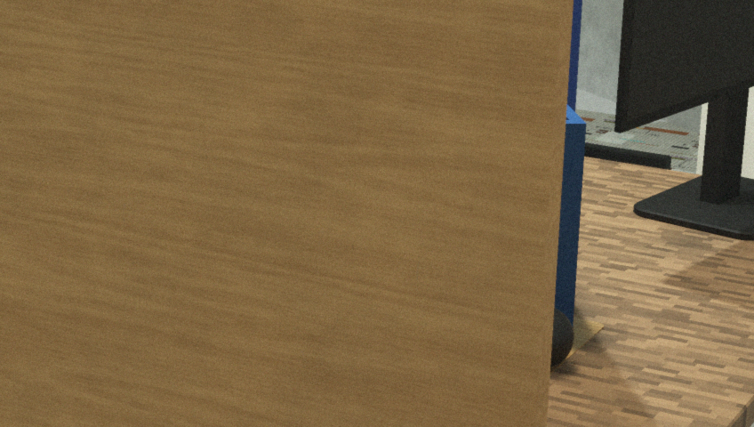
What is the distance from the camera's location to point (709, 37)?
78.58 inches

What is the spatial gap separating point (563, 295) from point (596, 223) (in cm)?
42.7

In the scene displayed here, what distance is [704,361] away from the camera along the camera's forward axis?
1.660 m

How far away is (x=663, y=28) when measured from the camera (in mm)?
1905

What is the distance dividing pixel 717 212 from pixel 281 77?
1123mm

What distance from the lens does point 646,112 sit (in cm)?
191.2

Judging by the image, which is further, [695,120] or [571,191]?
[695,120]

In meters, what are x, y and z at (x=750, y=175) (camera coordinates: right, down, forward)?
(0.632, -0.064, 3.002)

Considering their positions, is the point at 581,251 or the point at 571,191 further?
the point at 581,251

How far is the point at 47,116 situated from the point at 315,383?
0.823ft

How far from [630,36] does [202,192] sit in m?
0.838

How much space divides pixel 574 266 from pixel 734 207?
1.733ft

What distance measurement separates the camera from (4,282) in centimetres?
121.9

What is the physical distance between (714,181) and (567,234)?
0.536 m

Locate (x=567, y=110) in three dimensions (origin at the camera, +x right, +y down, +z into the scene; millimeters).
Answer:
(178, -96, 1655)

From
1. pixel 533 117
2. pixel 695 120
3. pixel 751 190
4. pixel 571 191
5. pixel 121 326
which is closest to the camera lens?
pixel 533 117

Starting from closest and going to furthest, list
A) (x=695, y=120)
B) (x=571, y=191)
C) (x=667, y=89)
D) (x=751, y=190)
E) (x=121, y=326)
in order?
1. (x=121, y=326)
2. (x=571, y=191)
3. (x=667, y=89)
4. (x=751, y=190)
5. (x=695, y=120)

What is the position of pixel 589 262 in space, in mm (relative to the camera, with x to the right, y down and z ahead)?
(231, 54, 1930)

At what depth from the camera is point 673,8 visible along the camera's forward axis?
1913mm

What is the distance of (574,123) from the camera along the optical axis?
161.0 centimetres

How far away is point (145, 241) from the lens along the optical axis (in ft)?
3.783

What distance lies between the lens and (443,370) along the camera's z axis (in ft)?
3.515
